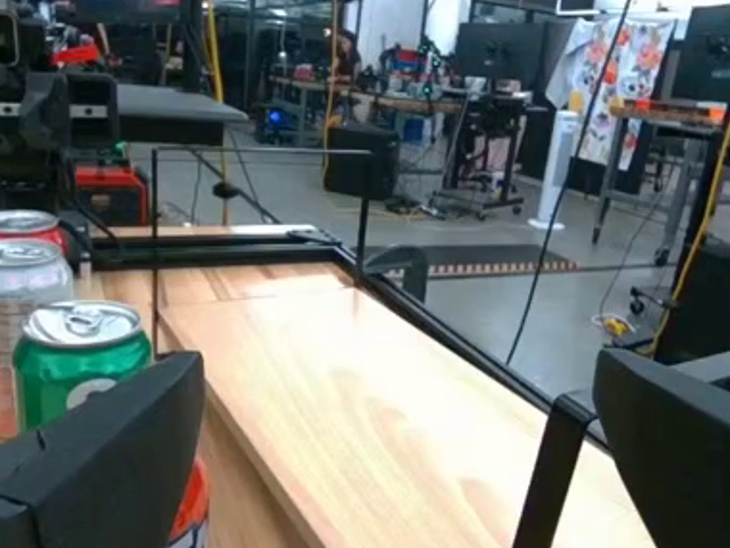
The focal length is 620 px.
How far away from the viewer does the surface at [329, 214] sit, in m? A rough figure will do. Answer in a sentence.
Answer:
The surface at [329, 214] appears at a camera distance of 4.02 meters.
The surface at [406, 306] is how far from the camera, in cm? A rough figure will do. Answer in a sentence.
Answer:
From the lens, the surface at [406, 306] is about 65 centimeters away.
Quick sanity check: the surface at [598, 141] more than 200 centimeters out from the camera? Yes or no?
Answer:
Yes.
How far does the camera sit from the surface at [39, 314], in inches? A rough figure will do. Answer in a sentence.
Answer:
In this image, the depth of the surface at [39, 314] is roughly 12 inches.
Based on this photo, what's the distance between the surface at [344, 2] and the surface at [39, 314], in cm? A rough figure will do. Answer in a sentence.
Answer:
Between the surface at [344, 2] and the surface at [39, 314], the distance is 510 centimeters.
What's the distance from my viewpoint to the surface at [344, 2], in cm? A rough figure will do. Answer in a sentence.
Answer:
Measured from the camera, the surface at [344, 2] is 491 centimeters away.
